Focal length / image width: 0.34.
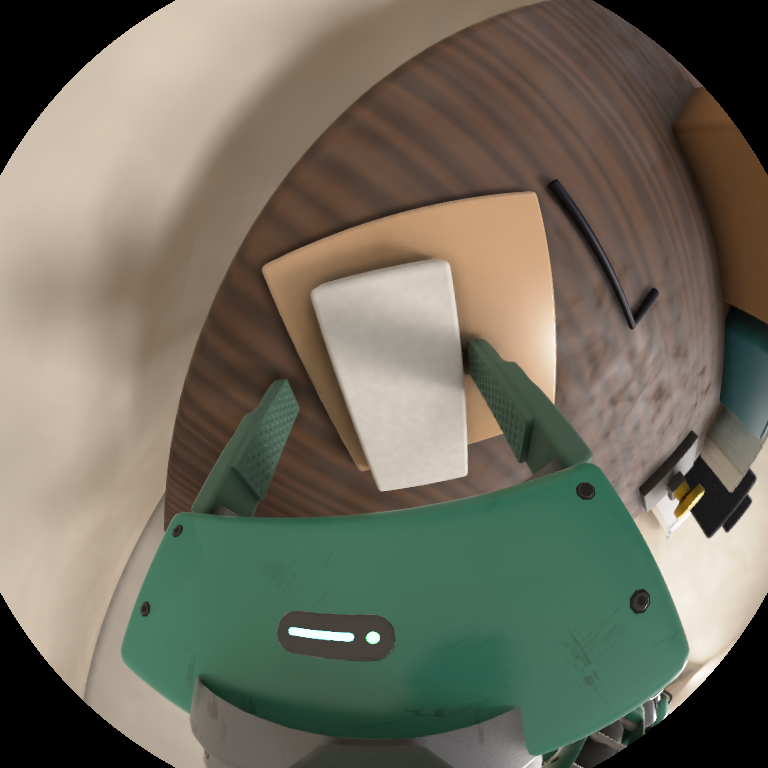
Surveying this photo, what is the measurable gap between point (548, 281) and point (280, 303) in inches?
5.70

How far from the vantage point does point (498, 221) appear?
0.104 meters

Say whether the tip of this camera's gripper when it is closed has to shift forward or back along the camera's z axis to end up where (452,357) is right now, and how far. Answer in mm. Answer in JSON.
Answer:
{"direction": "back", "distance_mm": 29}

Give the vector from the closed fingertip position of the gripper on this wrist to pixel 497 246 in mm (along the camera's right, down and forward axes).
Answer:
(60, -64, -35)

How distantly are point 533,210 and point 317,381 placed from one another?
15.2cm

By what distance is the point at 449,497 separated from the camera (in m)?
0.215

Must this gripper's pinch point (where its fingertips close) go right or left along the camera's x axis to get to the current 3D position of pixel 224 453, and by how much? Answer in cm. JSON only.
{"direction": "left", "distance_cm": 6.3}

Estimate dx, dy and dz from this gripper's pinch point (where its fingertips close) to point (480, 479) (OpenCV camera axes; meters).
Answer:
(0.086, 0.086, 0.058)

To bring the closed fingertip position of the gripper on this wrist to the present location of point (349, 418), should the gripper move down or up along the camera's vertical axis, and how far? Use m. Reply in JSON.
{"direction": "down", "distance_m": 0.025}

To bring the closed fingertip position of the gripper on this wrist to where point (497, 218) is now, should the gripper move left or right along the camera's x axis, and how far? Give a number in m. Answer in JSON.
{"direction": "right", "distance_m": 0.059}

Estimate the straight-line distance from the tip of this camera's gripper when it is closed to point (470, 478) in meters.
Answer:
0.126

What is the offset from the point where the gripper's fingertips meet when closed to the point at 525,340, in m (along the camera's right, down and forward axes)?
(0.085, -0.021, -0.011)

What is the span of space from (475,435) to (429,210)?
13.9cm

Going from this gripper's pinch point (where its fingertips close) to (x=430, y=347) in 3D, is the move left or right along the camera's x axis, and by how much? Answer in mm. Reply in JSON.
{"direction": "right", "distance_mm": 24}

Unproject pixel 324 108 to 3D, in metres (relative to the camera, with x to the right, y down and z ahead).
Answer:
(-0.125, -0.580, 0.325)

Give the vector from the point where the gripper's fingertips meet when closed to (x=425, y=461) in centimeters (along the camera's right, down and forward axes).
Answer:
(2.8, 5.0, 0.3)

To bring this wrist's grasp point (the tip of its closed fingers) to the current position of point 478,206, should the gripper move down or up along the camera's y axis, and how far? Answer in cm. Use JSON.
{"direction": "up", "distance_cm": 8.1}

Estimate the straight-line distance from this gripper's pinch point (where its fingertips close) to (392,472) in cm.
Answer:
5.9

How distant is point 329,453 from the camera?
0.185 meters

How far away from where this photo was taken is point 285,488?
0.678 ft
